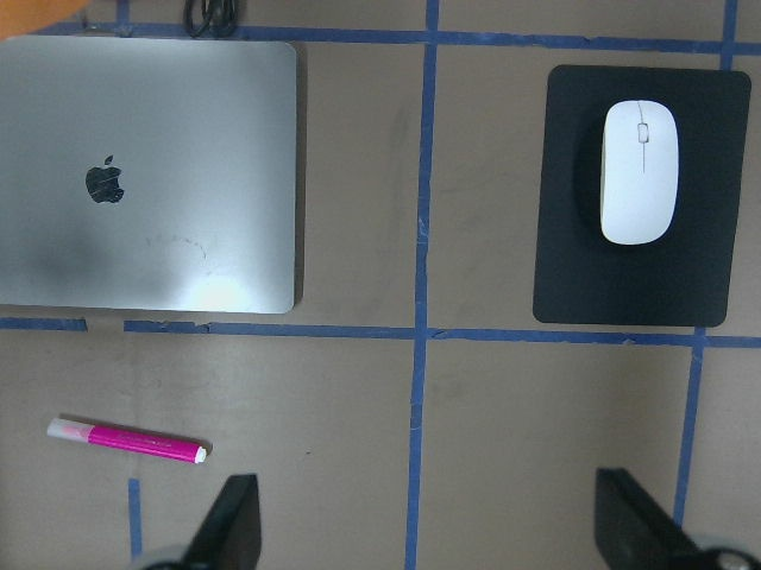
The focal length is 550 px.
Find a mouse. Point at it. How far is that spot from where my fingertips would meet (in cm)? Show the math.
Where the fingertips would meet: pixel (423, 485), depth ≈ 16.0 cm
Mouse: pixel (641, 173), depth ≈ 42.0 cm
Forward = object depth - fingertip depth = 42.0 - 16.0 = 26.0 cm
Right of the fingertips ≈ 18.5 cm
Down from the fingertips ≈ -14.4 cm
Straight-line distance = sqrt(forward^2 + right^2 + down^2) = sqrt(26.0^2 + 18.5^2 + (-14.4)^2) = 35.0 cm
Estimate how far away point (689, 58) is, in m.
0.431
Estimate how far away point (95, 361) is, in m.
0.460
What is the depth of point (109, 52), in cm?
42.1
